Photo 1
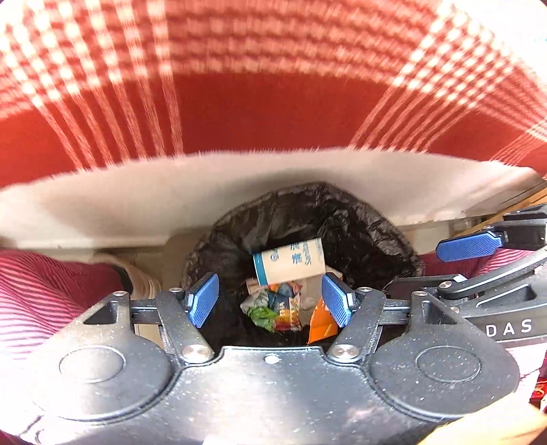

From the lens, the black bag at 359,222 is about 31 centimeters away.
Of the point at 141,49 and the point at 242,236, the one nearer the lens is the point at 141,49.
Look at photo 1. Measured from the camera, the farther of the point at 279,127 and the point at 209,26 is the point at 279,127.
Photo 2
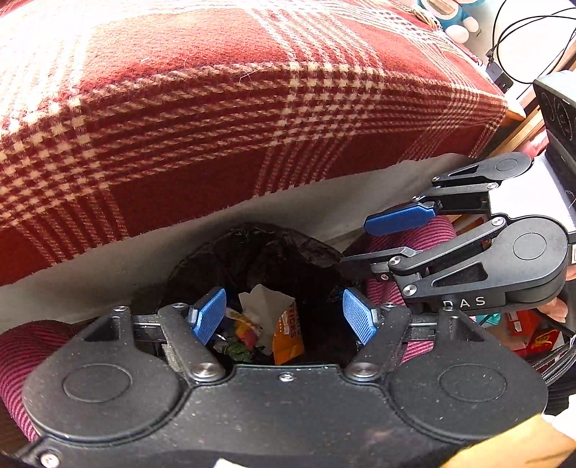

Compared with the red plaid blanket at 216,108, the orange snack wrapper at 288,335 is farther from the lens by 29 centimeters.
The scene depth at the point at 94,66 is 10 centimeters.
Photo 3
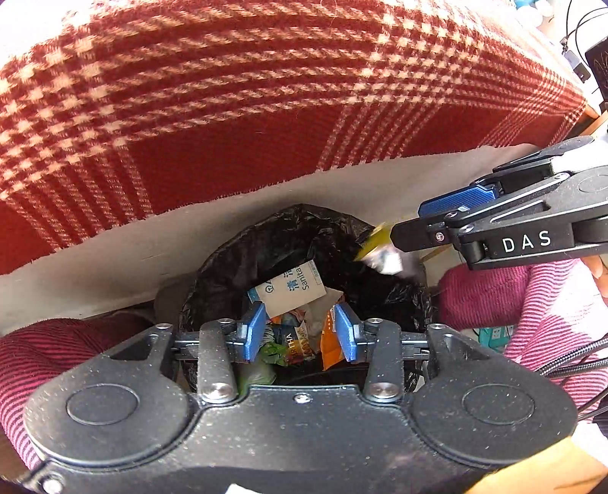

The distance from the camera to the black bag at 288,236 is 35 centimeters.
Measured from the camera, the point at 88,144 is 10 centimeters away.
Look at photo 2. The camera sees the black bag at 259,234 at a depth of 38 centimeters.
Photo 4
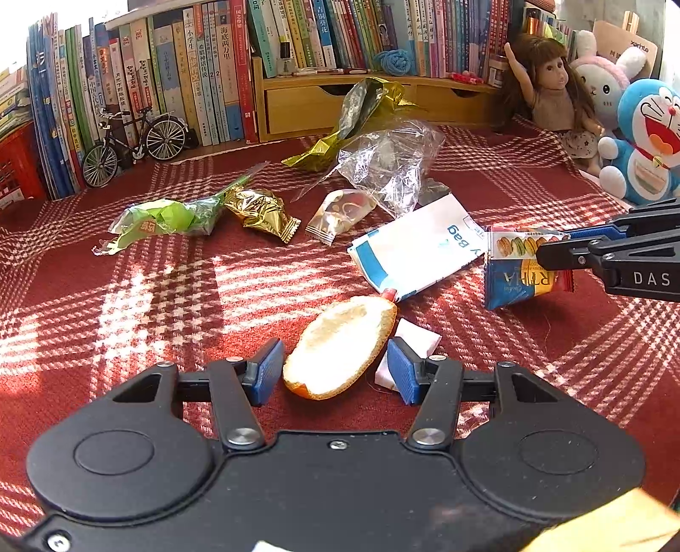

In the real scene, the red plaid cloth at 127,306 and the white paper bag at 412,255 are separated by 22 centimeters, point to point.
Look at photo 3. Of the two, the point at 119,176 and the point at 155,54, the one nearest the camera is the point at 155,54.
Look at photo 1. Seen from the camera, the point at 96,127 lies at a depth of 12 centimeters.
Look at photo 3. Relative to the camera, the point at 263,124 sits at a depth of 14 centimeters.
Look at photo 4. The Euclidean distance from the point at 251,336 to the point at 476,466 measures 16 centimeters.
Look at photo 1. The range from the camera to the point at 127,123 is 13 centimeters.
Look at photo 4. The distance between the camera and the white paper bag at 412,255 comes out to 23 centimeters.
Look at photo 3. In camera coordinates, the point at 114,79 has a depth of 8 centimeters.
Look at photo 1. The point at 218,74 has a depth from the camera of 11 centimeters.
